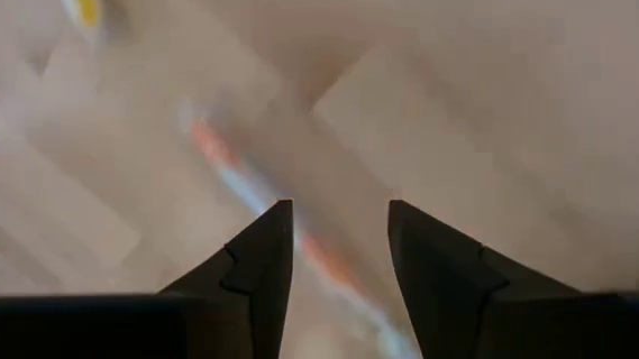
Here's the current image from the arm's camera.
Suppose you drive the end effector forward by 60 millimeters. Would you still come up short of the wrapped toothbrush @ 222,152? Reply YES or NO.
YES
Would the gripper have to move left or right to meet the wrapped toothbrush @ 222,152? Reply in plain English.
Left, no doubt.
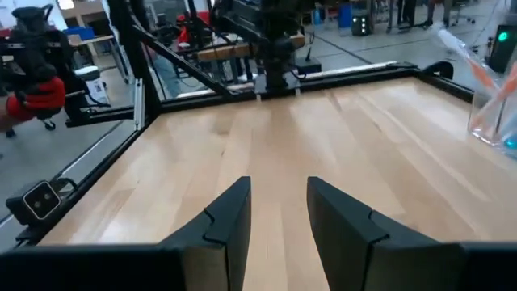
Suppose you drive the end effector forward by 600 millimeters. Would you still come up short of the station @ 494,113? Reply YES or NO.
NO
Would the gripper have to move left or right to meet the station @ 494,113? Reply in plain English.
Right, no doubt.
